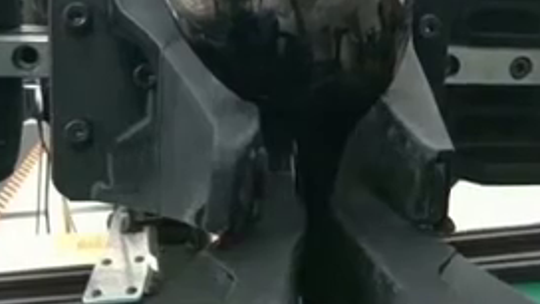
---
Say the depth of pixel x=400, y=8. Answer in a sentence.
In this image, the depth of pixel x=400, y=8 is roughly 4.5 in.
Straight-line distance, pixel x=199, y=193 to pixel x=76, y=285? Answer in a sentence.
A string stretched from pixel x=199, y=193 to pixel x=76, y=285 would measure 20.9 in.
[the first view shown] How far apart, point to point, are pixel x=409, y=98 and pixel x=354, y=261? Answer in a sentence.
In the real scene, pixel x=409, y=98 and pixel x=354, y=261 are separated by 1.8 in, point to point.
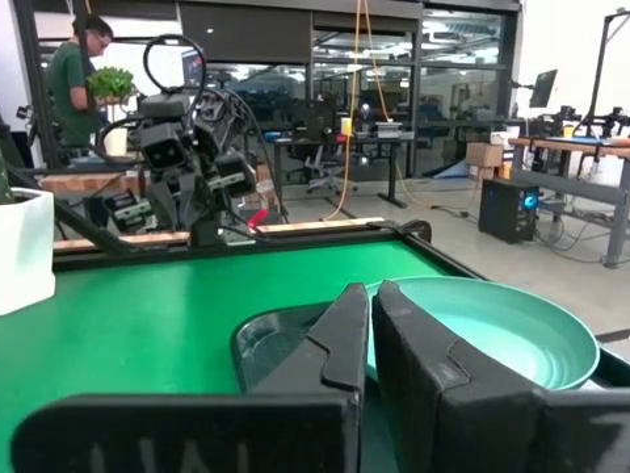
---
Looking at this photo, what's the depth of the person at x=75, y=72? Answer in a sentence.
The distance between the lens and the person at x=75, y=72 is 110.4 in.
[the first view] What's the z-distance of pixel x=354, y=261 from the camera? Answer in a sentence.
Pixel x=354, y=261 has a depth from the camera of 3.2 in.
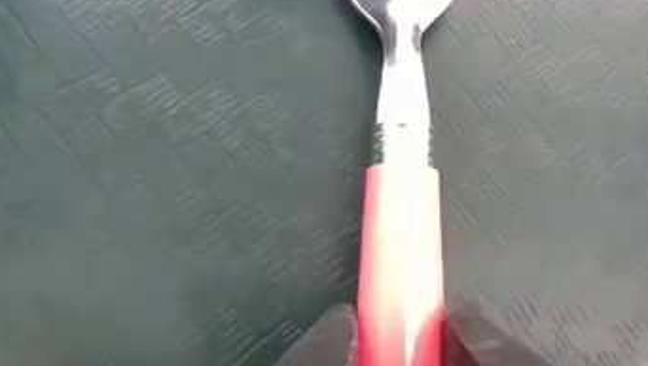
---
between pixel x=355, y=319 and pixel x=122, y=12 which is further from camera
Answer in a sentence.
As for pixel x=355, y=319 and pixel x=122, y=12, the farther away is pixel x=122, y=12.
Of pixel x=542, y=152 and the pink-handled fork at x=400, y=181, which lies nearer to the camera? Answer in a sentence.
Of pixel x=542, y=152 and the pink-handled fork at x=400, y=181, the lower depth value goes to the pink-handled fork at x=400, y=181.
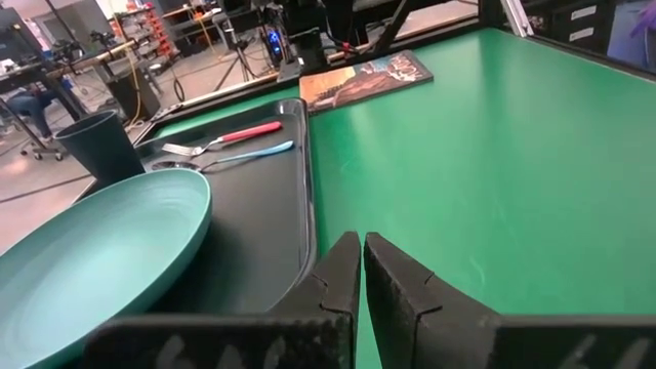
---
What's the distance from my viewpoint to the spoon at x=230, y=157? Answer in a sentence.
The depth of the spoon at x=230, y=157 is 19.2 in.
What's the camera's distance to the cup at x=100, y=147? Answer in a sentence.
The cup at x=100, y=147 sits 18.0 in from the camera.
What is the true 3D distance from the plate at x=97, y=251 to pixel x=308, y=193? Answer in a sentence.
A string stretched from the plate at x=97, y=251 to pixel x=308, y=193 would measure 9.6 in.
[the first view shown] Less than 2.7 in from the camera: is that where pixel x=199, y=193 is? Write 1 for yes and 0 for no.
0
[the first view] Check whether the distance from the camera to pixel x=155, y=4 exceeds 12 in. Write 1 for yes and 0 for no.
0
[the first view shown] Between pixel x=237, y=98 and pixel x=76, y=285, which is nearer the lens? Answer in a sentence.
Between pixel x=237, y=98 and pixel x=76, y=285, the nearer to the camera turns out to be pixel x=237, y=98.
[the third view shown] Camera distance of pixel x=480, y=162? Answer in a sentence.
Along the camera's viewing axis, pixel x=480, y=162 is 5.2 in out.
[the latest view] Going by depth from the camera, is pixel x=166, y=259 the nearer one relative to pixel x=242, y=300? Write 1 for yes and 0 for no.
0
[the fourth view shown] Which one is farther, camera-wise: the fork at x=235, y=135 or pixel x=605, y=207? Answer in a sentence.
Of the fork at x=235, y=135 and pixel x=605, y=207, the more remote from the camera is the fork at x=235, y=135.
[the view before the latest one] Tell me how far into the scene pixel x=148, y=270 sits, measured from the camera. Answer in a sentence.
As far as I can tell, pixel x=148, y=270 is 4.9 in from the camera.
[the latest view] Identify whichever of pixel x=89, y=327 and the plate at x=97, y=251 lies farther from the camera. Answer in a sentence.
Of the two, pixel x=89, y=327 and the plate at x=97, y=251, the farther is the plate at x=97, y=251.
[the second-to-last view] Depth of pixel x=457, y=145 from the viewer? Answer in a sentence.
The distance between the lens and pixel x=457, y=145 is 5.2 in.
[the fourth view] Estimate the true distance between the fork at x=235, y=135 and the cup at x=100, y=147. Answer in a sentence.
The actual distance between the fork at x=235, y=135 and the cup at x=100, y=147 is close to 7.4 in.
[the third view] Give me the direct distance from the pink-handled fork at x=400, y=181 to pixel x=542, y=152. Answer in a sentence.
A string stretched from the pink-handled fork at x=400, y=181 to pixel x=542, y=152 would measure 1.6 in.
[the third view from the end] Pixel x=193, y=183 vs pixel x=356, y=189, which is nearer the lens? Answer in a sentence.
Comparing pixel x=193, y=183 and pixel x=356, y=189, the smaller distance from the camera belongs to pixel x=193, y=183.
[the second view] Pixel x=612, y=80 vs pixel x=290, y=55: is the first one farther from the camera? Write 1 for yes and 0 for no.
0
